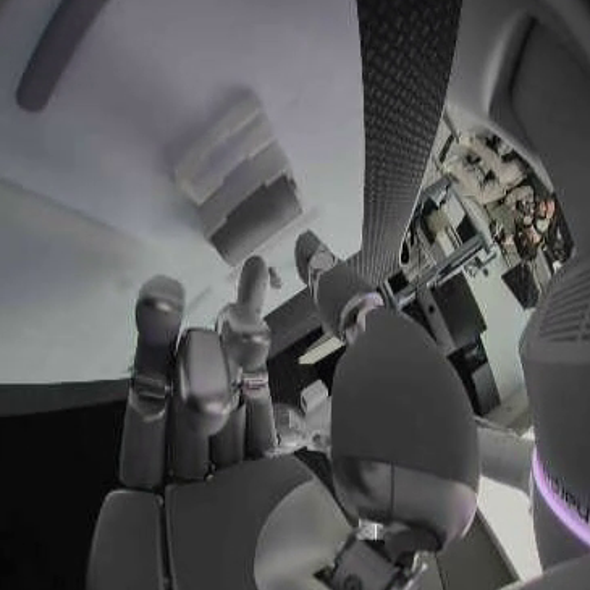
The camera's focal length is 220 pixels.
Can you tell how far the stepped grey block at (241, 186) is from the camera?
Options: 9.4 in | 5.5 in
5.5 in
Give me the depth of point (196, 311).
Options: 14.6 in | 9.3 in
9.3 in
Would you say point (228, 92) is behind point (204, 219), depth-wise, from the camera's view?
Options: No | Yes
No
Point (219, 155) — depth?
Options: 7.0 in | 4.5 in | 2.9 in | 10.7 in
4.5 in
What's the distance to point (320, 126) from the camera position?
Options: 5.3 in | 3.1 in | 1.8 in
5.3 in
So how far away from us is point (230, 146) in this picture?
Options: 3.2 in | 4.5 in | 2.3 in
4.5 in
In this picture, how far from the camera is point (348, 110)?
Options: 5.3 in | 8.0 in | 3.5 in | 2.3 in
5.3 in
